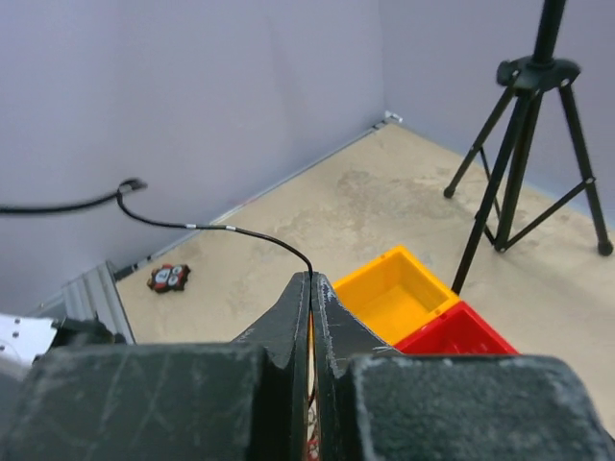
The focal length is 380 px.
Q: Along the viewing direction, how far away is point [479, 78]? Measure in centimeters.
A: Close to 68.8 cm.
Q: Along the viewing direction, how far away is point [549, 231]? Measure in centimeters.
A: Close to 60.3 cm.
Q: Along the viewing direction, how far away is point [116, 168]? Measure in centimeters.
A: Close to 67.3 cm.
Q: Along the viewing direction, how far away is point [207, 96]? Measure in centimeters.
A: Close to 69.6 cm.
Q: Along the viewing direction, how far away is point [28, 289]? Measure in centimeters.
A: Close to 69.6 cm.
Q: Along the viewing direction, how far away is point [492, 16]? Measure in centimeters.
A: Close to 61.0 cm.
